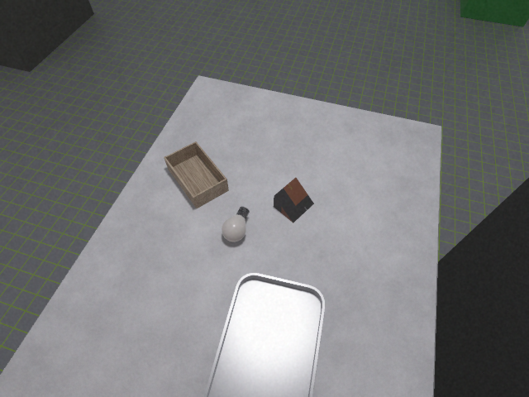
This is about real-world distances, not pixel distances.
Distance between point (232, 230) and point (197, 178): 0.139 m
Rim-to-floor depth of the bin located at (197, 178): 0.030 m
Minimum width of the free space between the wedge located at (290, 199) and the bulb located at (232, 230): 0.042 m
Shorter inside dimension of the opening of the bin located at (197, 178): 0.056 m
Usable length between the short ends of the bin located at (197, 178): 0.095 m
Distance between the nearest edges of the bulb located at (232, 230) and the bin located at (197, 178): 0.049 m
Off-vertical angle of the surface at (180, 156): 0°
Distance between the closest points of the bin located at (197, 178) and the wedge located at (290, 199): 0.080 m
